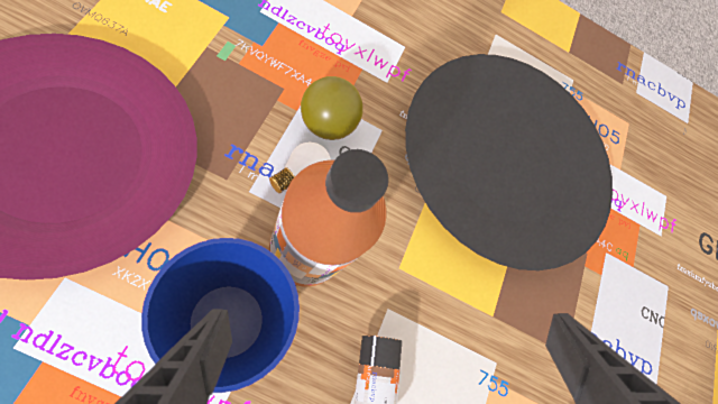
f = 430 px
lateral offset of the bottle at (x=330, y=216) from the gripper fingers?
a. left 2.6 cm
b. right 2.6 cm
a
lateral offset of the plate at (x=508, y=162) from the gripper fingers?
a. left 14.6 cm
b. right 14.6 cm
b
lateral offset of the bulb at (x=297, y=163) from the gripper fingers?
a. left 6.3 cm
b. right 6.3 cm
a
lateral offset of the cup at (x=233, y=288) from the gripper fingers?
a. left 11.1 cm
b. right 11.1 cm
a
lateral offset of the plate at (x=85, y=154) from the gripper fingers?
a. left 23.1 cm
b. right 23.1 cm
a
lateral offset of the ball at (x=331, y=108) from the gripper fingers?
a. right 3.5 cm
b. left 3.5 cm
b
